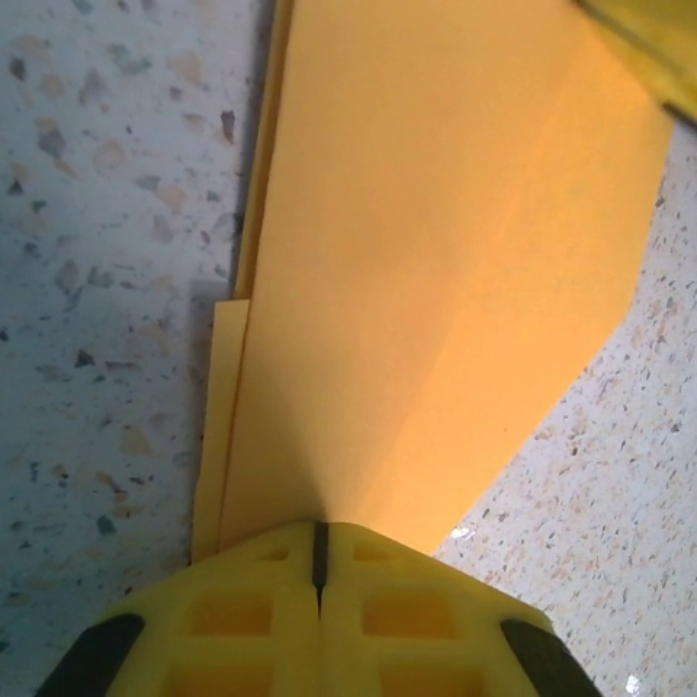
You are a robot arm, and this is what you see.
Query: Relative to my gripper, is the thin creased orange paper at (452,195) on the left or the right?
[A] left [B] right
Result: [B] right
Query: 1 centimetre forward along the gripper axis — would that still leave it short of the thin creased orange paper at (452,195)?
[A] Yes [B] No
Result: [A] Yes
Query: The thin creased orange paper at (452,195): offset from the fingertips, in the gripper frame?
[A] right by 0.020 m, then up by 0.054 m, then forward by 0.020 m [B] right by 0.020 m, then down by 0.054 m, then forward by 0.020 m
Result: [A] right by 0.020 m, then up by 0.054 m, then forward by 0.020 m
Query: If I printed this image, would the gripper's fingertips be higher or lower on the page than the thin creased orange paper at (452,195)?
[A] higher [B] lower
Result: [B] lower
